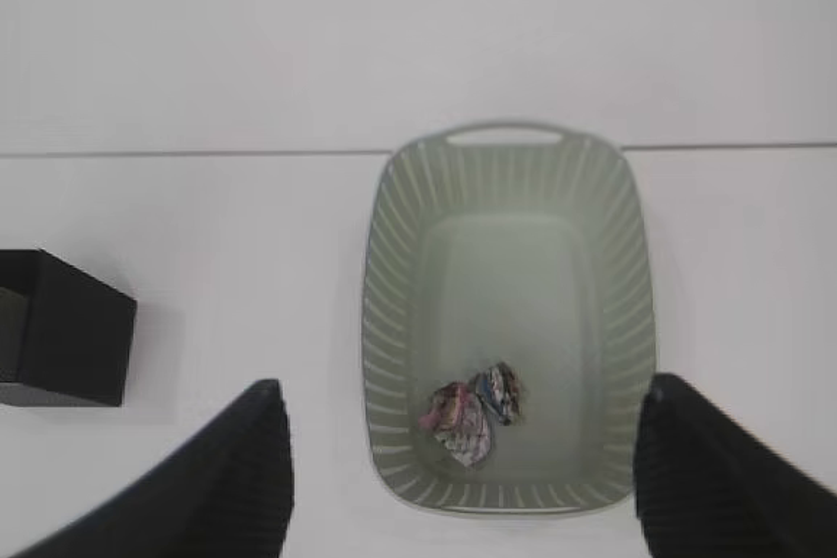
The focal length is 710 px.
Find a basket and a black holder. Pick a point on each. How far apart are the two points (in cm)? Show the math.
Basket: pixel (399, 290), depth ~ 46.0 cm
Black holder: pixel (58, 328), depth ~ 42.2 cm
Gap across the image ~ 19.7 cm
Depth gap = 46.0 - 42.2 = 3.8 cm
Straight-line distance = sqrt(gap across the image**2 + depth gap**2) = sqrt(19.7**2 + 3.8**2) = 20.1 cm
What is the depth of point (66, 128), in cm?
56.2
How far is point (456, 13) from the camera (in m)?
0.580
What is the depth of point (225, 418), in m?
0.101
